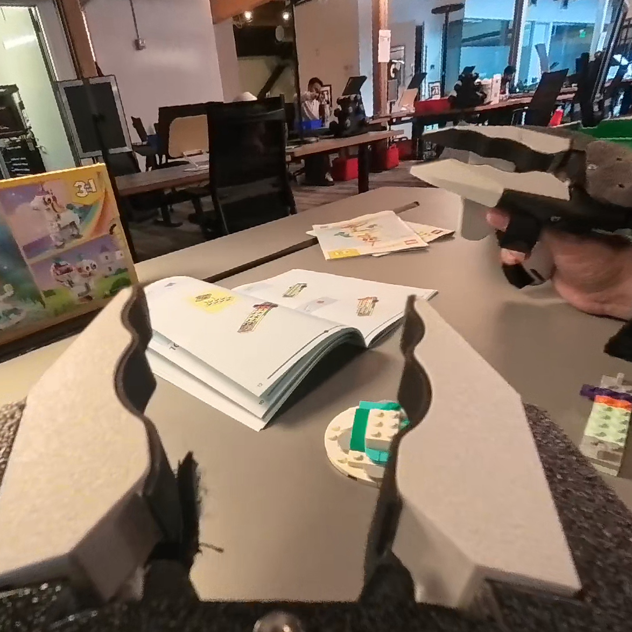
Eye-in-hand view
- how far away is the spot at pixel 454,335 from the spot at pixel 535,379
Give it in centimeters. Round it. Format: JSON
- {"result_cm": 20}
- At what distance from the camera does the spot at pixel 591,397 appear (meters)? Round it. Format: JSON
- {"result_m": 0.26}
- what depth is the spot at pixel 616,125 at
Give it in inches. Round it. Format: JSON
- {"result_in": 26}
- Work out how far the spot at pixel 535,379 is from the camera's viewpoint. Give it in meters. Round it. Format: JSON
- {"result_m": 0.29}
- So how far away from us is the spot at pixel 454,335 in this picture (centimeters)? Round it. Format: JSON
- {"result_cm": 11}
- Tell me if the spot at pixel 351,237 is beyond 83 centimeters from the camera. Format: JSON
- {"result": false}
